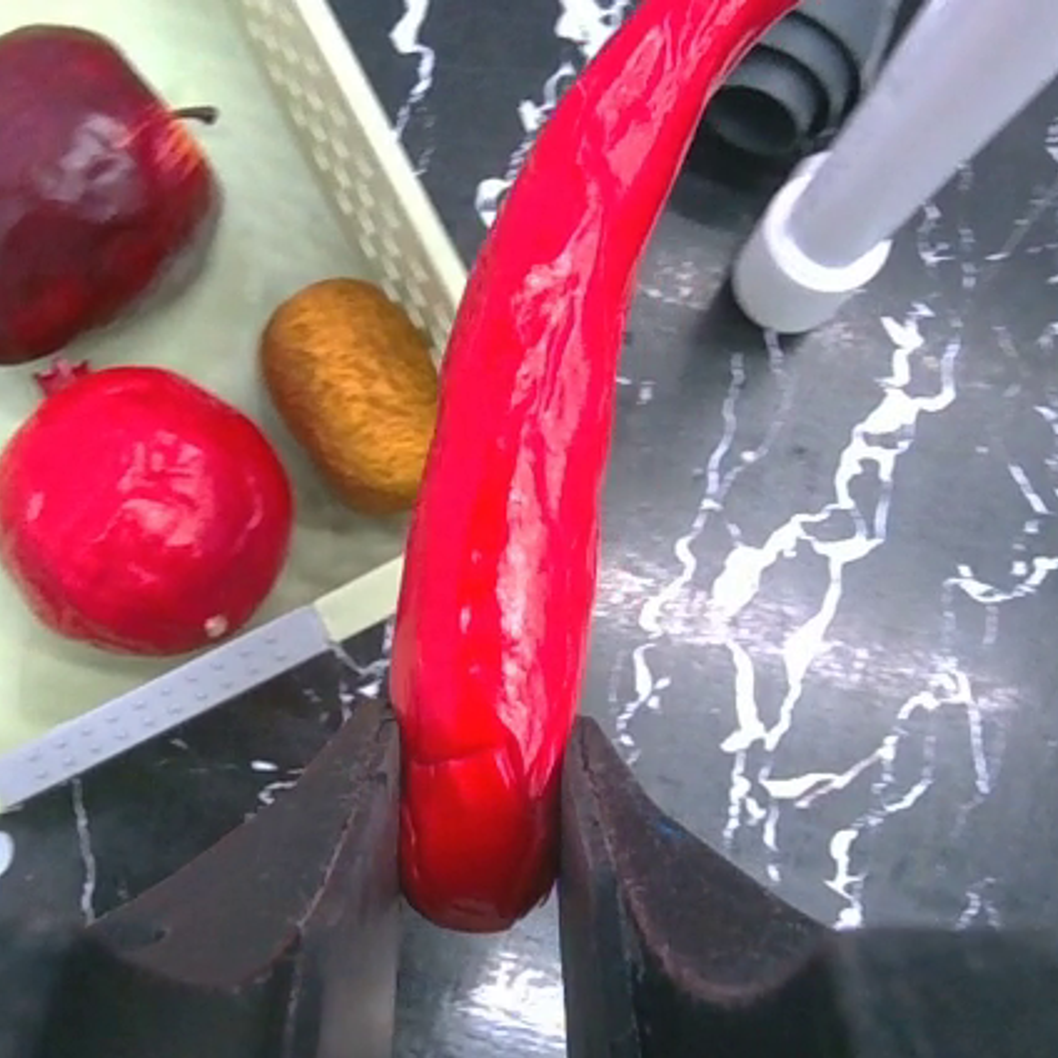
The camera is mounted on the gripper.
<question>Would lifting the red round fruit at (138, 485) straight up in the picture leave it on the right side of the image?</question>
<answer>No</answer>
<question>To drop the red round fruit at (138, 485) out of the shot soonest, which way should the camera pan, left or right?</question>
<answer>Right</answer>
